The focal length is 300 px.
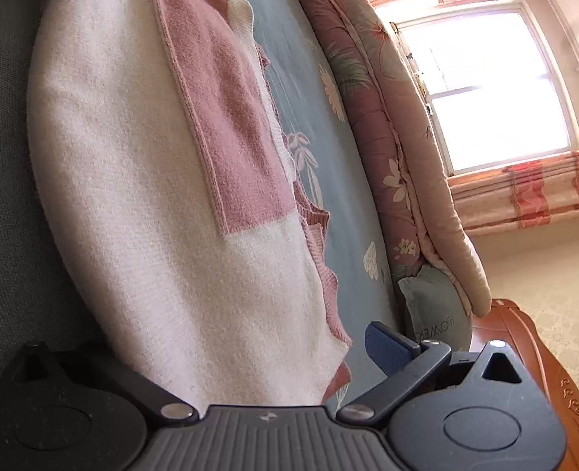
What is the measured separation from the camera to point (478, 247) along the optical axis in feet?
7.089

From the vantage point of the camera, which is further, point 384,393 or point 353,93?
point 353,93

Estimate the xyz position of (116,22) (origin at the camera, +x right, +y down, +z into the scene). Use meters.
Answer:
(-0.097, -0.127, 0.125)

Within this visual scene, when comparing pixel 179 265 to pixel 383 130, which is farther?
pixel 383 130

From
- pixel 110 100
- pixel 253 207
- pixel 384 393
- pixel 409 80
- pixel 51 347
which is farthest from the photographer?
pixel 409 80

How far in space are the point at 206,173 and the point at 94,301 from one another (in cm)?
9.5

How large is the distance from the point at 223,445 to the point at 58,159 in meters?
0.113

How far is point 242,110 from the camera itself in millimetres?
218

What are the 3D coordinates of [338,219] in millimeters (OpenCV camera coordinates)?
(73, -24, 457)

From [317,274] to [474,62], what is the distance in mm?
2741

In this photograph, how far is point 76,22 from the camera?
9.8 centimetres

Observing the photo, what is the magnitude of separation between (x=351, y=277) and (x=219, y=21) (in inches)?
14.90

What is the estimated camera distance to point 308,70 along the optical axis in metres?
0.534

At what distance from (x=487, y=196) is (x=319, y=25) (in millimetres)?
1917

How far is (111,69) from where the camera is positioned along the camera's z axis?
4.81 inches

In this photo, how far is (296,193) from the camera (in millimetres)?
319

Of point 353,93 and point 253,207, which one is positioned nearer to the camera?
point 253,207

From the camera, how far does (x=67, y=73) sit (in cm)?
9.7

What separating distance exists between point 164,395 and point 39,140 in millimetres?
105

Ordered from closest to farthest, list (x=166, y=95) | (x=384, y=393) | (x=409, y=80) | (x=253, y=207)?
(x=384, y=393), (x=166, y=95), (x=253, y=207), (x=409, y=80)

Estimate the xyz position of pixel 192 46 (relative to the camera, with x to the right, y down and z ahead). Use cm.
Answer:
(-6.5, -13.3, 17.7)

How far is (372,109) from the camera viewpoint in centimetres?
78.5

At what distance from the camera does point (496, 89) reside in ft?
6.318
